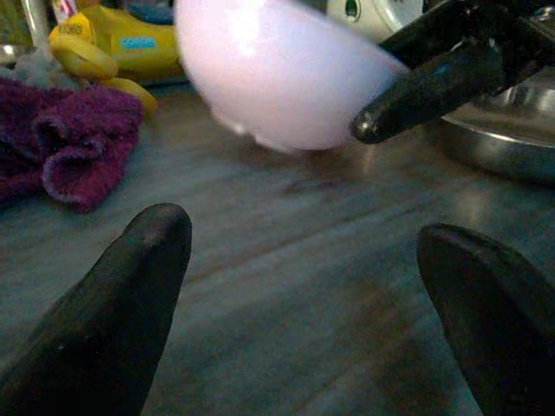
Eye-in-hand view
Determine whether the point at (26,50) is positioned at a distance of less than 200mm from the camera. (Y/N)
N

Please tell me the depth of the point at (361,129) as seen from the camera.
I'd say 152mm.

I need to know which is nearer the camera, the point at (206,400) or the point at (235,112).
the point at (206,400)

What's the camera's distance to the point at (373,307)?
Roughly 122mm from the viewpoint.

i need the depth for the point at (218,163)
I'd estimate 212mm.

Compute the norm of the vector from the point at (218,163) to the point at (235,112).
About 42mm apart.

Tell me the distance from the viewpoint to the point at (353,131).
The point at (353,131) sits about 161mm away.

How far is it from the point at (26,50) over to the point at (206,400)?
It's about 439mm.

